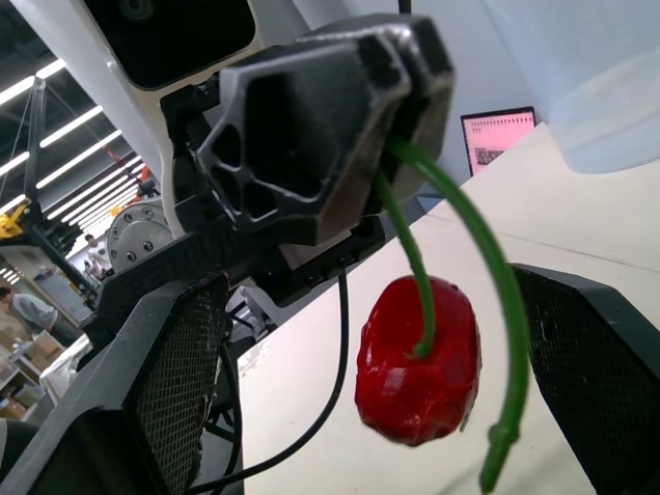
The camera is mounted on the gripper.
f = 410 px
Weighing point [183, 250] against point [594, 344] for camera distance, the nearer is point [594, 344].
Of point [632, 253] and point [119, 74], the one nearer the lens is point [119, 74].
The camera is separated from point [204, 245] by 107 mm.
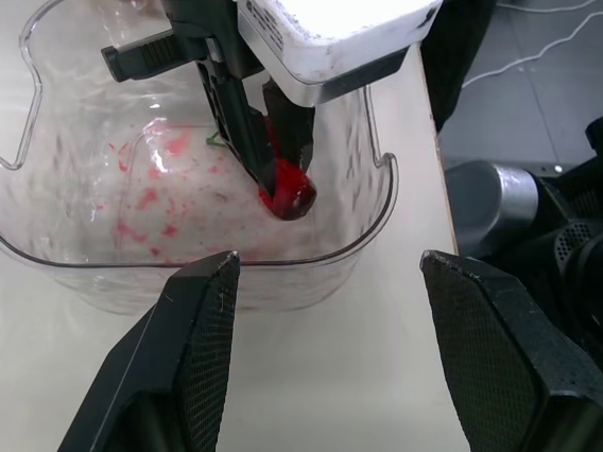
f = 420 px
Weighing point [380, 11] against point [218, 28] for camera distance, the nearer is point [380, 11].
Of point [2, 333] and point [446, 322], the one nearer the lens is point [446, 322].
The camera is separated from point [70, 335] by 183 mm.
